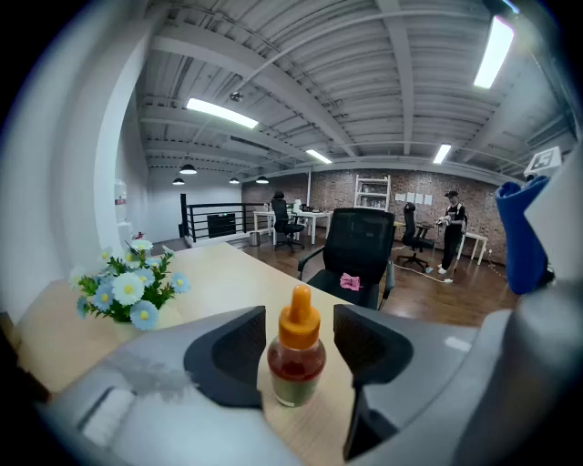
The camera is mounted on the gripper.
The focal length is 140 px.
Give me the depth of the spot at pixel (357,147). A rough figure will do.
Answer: Roughly 364 centimetres
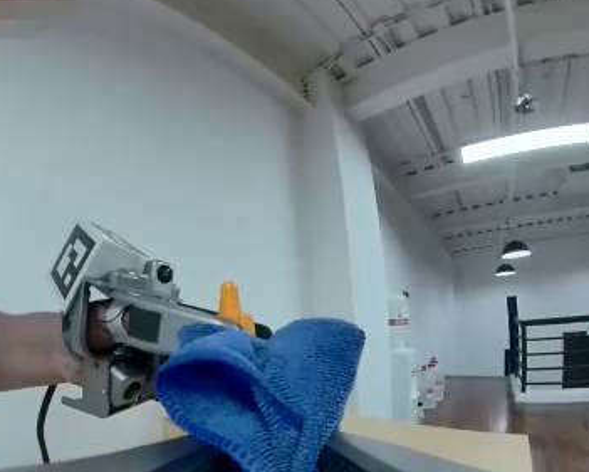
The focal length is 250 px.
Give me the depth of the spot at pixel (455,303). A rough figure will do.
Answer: Roughly 471 centimetres
